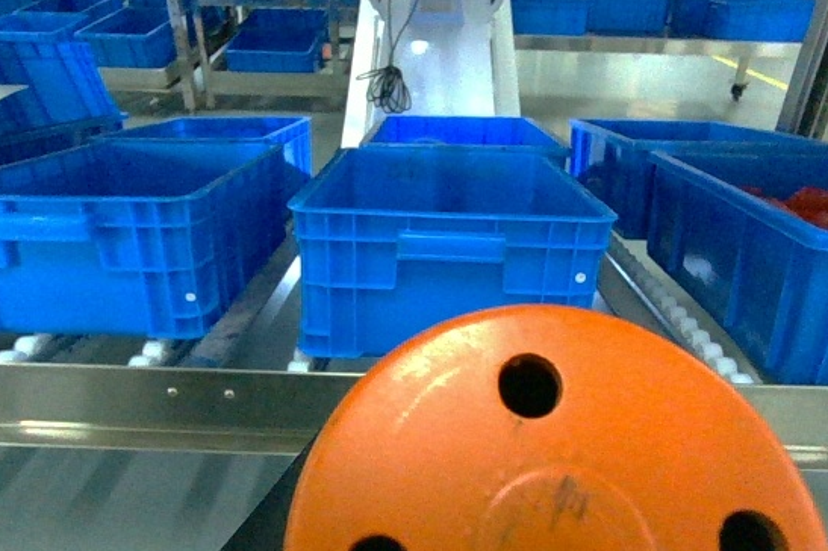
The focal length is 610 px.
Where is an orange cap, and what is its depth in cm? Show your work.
Pixel: (562, 503)
Opposite edges: (301, 476), (801, 476)
Size in pixels = 801 - 301 = 500 px
True size ≈ 5.9 cm
Depth = focal length * true size / size in pixels = 610 * 5.9 / 500 = 7.2 cm
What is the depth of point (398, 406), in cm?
7.5
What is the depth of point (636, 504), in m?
0.07
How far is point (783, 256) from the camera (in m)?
0.61
